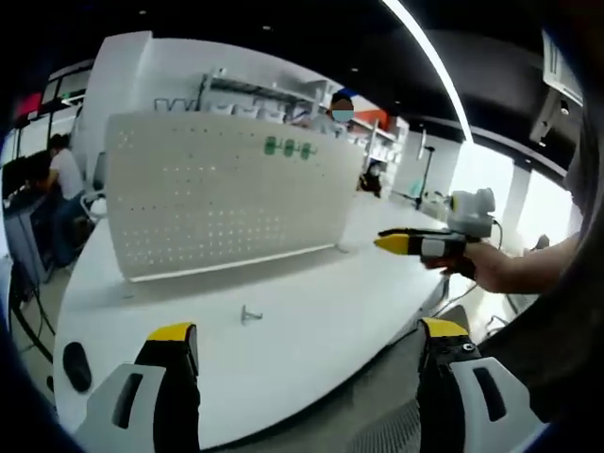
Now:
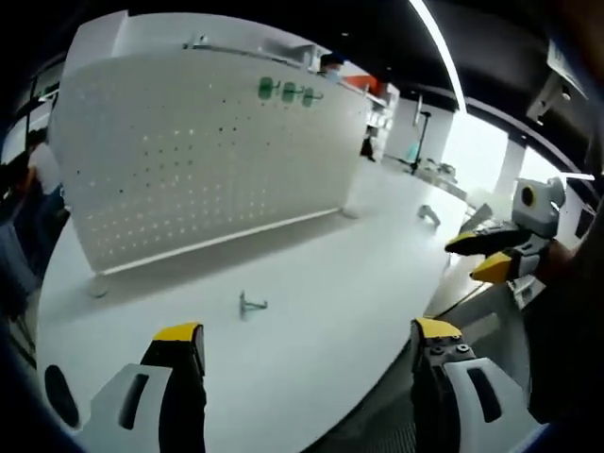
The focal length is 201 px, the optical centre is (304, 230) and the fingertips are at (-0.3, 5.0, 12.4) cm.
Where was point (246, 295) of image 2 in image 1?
[247, 307]
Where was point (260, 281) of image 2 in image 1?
[262, 299]
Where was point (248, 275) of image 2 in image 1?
[253, 293]
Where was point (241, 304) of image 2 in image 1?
[242, 314]
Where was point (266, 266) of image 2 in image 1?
[267, 288]
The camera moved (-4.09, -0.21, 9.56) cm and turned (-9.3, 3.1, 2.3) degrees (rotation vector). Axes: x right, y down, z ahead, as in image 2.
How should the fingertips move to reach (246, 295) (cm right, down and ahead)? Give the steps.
In image 1: (247, 307)
Lens distortion: too large to triangulate
Depth: about 30.4 cm
Right of the camera: about -9.4 cm
Down from the camera: about 10.4 cm
From the fingertips = (right, down, depth) - fingertips = (-9.4, 10.4, 30.4) - (-0.3, 5.0, 12.4) = (-9.1, 5.4, 18.0) cm
Would the fingertips close on that exact spot? no
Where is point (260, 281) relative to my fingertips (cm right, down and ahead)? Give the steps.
In image 1: (262, 299)
Lens distortion: too large to triangulate
Depth: about 33.5 cm
Right of the camera: about -7.8 cm
Down from the camera: about 8.9 cm
From the fingertips = (right, down, depth) - fingertips = (-7.8, 8.9, 33.5) - (-0.3, 5.0, 12.4) = (-7.5, 3.9, 21.1) cm
Would the fingertips close on that exact spot? no
